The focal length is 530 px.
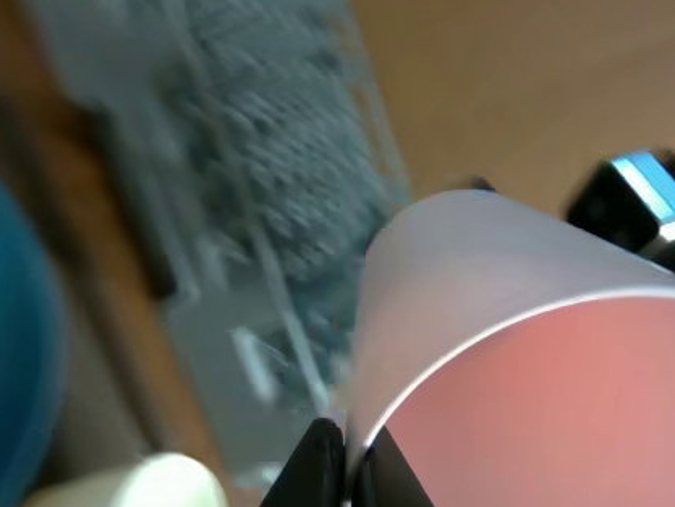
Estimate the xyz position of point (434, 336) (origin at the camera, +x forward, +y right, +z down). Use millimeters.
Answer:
(83, 15, 13)

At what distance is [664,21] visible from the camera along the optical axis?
736 millimetres

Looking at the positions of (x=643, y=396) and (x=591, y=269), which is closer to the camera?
(x=591, y=269)

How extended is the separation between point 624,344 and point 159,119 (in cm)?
32.5

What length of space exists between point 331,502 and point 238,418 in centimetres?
35.3

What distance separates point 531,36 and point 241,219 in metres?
0.616

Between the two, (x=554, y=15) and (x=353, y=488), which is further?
(x=554, y=15)

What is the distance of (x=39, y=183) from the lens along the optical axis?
1.063 feet

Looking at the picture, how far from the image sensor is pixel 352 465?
0.077 m

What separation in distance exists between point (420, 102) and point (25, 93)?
2.112 feet

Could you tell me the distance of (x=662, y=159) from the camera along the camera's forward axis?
223 mm

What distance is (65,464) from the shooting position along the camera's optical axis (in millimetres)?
294

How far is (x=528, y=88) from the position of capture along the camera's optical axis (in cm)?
81.2

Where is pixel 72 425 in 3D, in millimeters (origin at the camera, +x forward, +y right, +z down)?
(303, -154, 99)

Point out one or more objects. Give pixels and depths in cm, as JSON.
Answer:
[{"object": "pink cup", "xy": [583, 373], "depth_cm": 13.3}]

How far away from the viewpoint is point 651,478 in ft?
0.390

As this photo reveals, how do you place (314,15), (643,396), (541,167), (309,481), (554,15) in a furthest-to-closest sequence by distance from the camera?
(541,167) > (554,15) > (314,15) > (643,396) > (309,481)

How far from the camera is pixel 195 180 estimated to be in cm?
37.6
